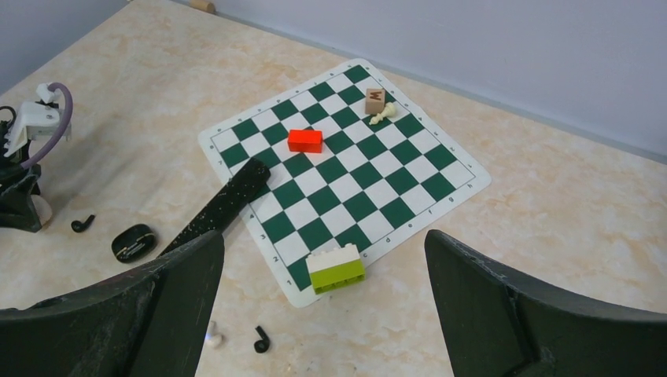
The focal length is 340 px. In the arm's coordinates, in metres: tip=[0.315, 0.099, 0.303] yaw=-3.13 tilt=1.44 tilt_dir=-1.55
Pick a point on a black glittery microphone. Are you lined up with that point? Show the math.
Black glittery microphone: at (232, 198)
Where the gripper would land if lowered vertically: (336, 344)
Gap right in the picture ≈ -0.139 m
Gap up in the picture ≈ 0.177 m
Picture right, in the arm's axes = (cos(yaw), sin(yaw)) = (cos(-3.13), sin(-3.13)) = (-1.000, -0.012)
Picture up, in the arm's axes = (-sin(yaw), cos(yaw)) = (0.012, -1.000)
Move = gap right · picture right + gap up · picture up = -0.139 · (-1.000, -0.012) + 0.177 · (0.012, -1.000) = (0.141, -0.175) m
Target = tip + move = (0.315, 0.099) + (0.141, -0.175) = (0.456, -0.076) m
Length of the move = √(0.141² + (-0.175)²) = 0.225 m
Lined up (within 0.02 m)? 0.225 ≥ 0.02, so no
